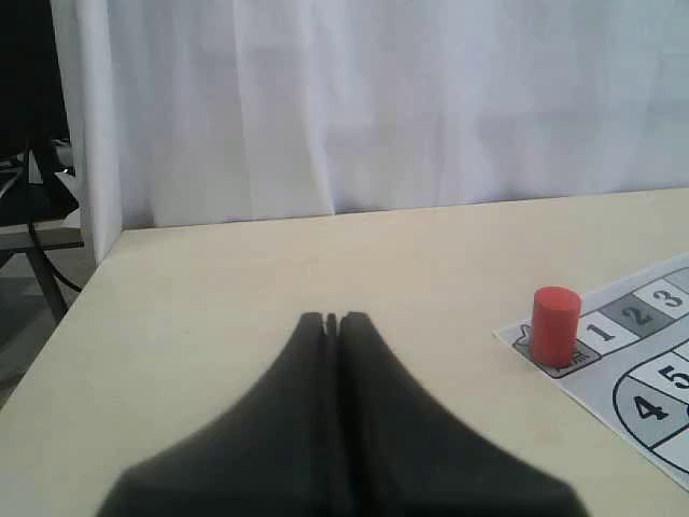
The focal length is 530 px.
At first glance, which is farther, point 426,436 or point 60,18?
point 60,18

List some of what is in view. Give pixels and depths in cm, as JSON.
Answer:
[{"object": "dark stand", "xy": [31, 206], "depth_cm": 78.3}]

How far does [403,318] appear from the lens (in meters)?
0.486

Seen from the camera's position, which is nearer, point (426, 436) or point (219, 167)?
point (426, 436)

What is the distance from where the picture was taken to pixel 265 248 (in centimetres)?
62.4

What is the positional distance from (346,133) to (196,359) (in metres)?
0.325

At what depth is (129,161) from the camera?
2.110 feet

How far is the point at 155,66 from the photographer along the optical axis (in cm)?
59.1

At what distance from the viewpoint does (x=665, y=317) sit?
1.534 feet

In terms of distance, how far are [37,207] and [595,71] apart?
77.5 cm

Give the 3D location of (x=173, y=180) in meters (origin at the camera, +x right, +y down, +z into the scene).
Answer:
(-0.207, -0.066, 0.653)

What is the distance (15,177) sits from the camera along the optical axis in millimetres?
889

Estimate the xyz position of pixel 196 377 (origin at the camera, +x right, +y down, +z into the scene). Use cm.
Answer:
(-11.8, 11.6, 43.0)

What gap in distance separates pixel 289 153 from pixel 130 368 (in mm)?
310

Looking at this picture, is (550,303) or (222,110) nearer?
(550,303)

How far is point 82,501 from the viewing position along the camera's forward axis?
332mm

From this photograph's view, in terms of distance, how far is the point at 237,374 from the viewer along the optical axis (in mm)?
430

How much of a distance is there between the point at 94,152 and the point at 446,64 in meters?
0.413
